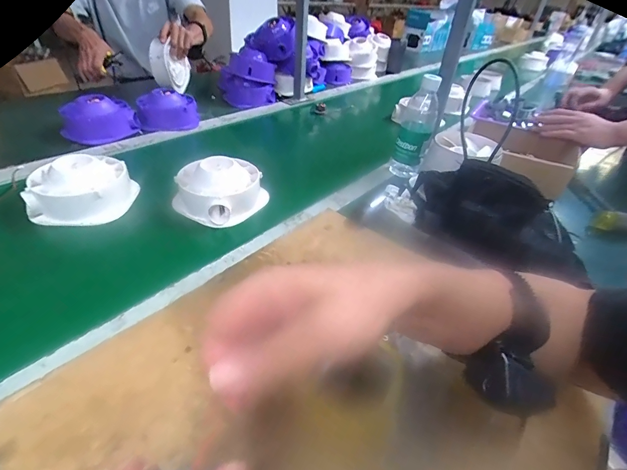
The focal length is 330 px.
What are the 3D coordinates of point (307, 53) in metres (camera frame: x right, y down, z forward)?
(-0.018, -0.534, 0.986)

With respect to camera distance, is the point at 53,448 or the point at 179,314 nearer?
the point at 53,448

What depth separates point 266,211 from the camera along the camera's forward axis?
1203 millimetres

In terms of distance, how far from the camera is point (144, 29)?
125.1 cm

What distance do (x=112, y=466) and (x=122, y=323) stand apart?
0.144m

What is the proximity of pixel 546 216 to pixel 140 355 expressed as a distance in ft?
1.683

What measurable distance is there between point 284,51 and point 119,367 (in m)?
0.940

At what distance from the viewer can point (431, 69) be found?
1.405m

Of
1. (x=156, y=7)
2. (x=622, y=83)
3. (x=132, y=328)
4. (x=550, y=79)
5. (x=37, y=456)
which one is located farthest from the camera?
(x=550, y=79)

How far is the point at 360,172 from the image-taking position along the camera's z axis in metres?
1.081

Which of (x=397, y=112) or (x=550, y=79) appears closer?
(x=397, y=112)

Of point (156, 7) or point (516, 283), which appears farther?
point (156, 7)

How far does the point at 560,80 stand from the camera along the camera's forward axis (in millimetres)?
1324

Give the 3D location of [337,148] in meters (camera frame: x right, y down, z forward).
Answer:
(0.076, -0.276, 1.066)

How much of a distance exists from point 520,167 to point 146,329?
65.3cm

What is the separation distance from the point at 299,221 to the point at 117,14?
122.9cm

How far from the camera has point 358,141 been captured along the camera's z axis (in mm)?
1042

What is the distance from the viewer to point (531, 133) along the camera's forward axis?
714 mm

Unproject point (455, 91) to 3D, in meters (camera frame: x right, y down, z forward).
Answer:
(0.428, -0.433, 1.008)

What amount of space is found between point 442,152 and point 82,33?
103.6cm

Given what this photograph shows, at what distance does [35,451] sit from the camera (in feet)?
0.817

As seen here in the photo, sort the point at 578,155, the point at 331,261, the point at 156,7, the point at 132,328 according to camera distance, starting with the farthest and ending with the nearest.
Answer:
1. the point at 156,7
2. the point at 578,155
3. the point at 331,261
4. the point at 132,328

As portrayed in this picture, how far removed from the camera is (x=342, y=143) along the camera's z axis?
1054 mm
